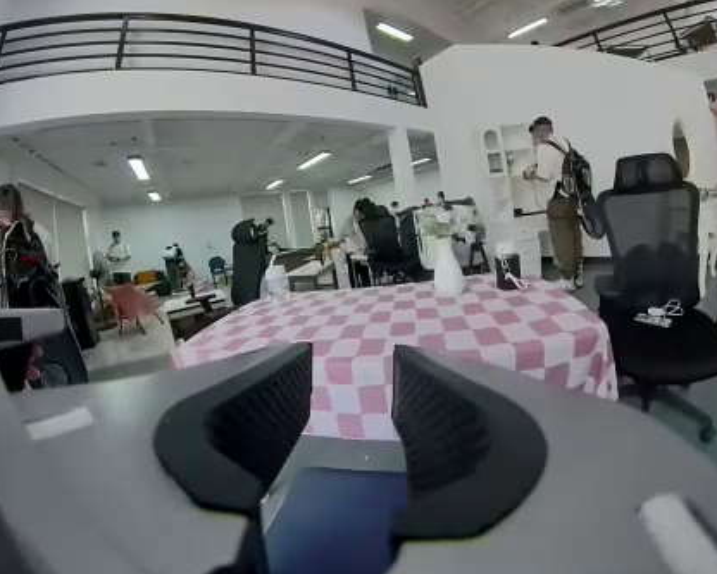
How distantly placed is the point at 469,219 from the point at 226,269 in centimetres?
554.3

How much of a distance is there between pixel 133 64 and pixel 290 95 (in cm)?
183.1

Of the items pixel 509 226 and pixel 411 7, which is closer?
pixel 509 226

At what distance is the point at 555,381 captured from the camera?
20.59 inches

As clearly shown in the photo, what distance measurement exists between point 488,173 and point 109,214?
278.24 inches

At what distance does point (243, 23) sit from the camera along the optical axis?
6.469 ft

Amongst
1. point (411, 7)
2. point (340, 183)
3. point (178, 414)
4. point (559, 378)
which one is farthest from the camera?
point (340, 183)

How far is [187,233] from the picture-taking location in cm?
520.1

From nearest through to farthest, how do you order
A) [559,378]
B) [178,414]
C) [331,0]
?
1. [178,414]
2. [559,378]
3. [331,0]

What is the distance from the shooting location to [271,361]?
96 mm

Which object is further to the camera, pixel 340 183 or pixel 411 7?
pixel 340 183

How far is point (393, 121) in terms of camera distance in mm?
3345

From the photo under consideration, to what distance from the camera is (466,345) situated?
58.4 centimetres

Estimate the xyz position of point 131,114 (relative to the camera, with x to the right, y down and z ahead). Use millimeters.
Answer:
(-2190, -1504, 1600)

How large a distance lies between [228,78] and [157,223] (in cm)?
422.6

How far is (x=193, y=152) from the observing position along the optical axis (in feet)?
10.634

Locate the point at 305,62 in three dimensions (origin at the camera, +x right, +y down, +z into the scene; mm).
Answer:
(-704, -2939, 2586)

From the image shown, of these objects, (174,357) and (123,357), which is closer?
(174,357)

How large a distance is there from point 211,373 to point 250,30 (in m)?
3.920

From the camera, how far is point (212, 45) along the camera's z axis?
6.210 feet

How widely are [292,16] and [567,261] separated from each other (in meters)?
4.664

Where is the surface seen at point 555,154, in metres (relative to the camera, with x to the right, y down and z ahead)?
(1.941, -1.168, 1.942)

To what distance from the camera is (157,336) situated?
3212 mm
